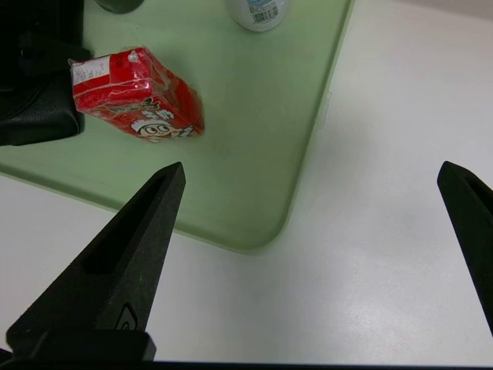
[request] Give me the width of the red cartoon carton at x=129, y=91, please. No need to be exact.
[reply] Approximately 8 cm
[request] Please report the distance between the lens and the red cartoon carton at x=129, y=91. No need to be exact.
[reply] Approximately 18 cm
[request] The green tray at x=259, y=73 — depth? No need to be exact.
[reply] Approximately 27 cm
